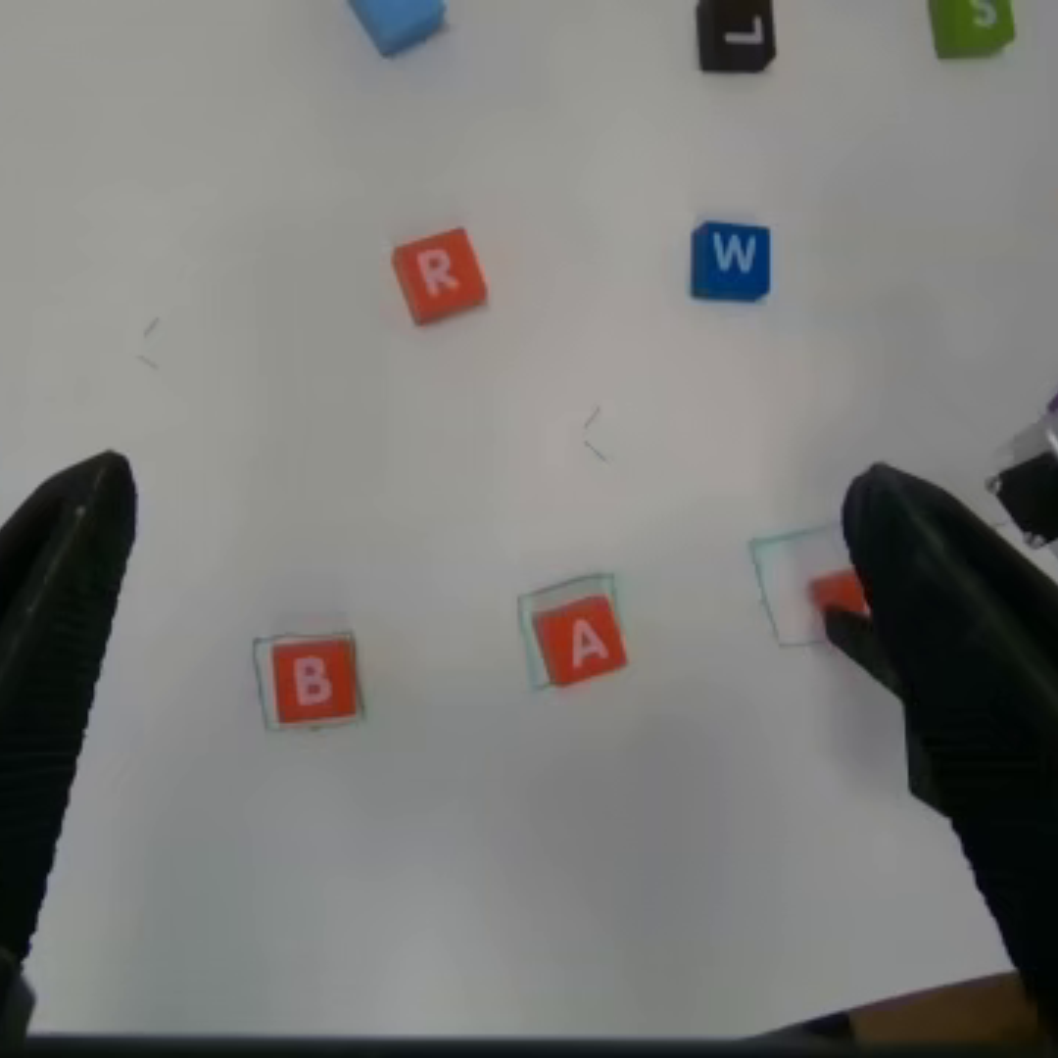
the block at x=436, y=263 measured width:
31 millimetres.
